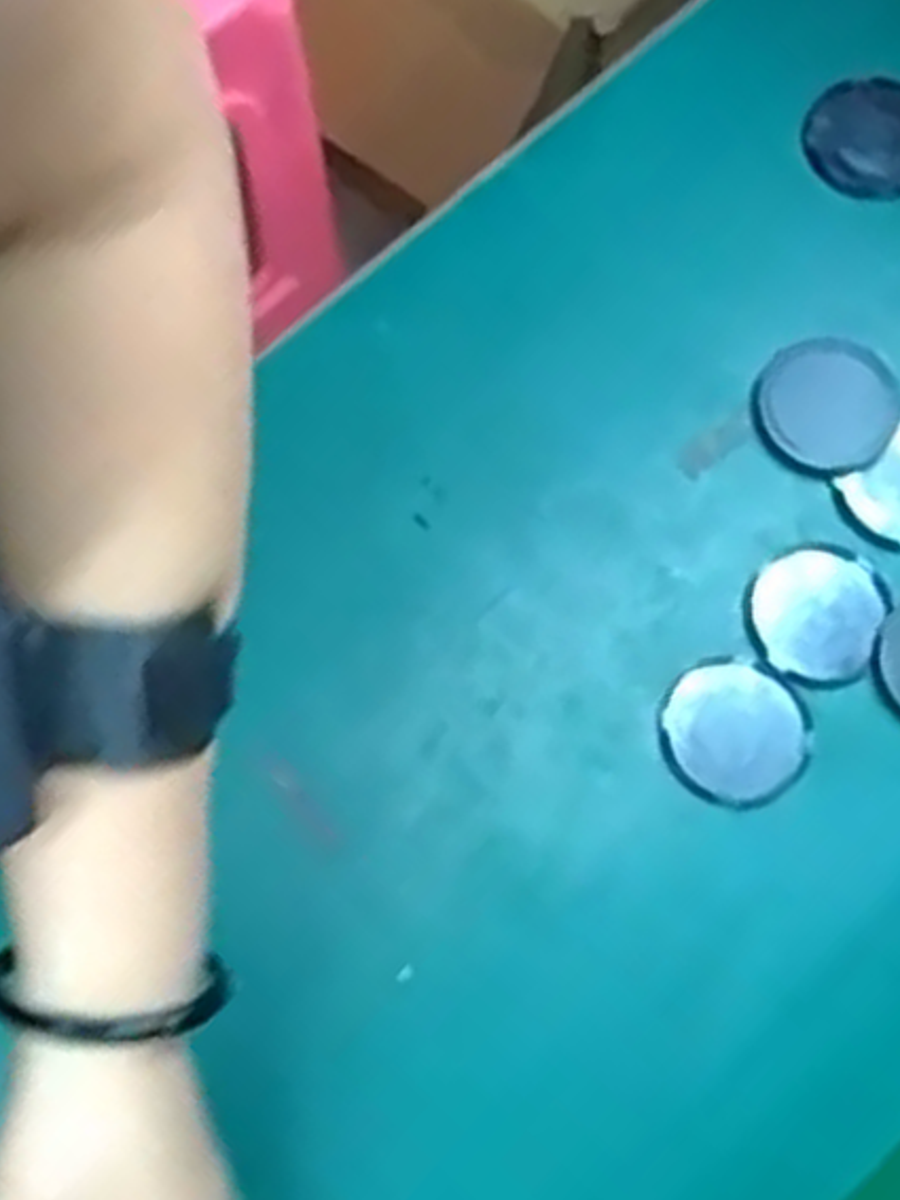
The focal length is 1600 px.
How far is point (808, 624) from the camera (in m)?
0.559
